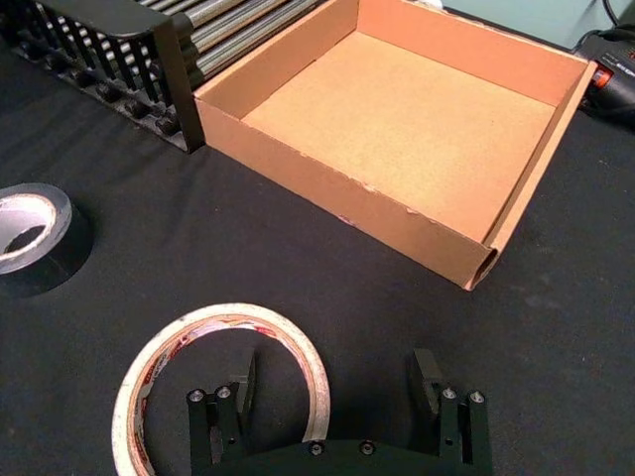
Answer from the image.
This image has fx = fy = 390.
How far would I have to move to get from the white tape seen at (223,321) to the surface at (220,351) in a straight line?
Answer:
About 1.5 centimeters
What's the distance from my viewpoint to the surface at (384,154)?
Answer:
About 26.8 centimeters
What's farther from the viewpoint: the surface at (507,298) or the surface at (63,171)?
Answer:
The surface at (63,171)
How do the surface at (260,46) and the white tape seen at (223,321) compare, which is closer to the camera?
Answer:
The white tape seen at (223,321)
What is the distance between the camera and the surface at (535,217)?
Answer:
About 24.1 centimeters
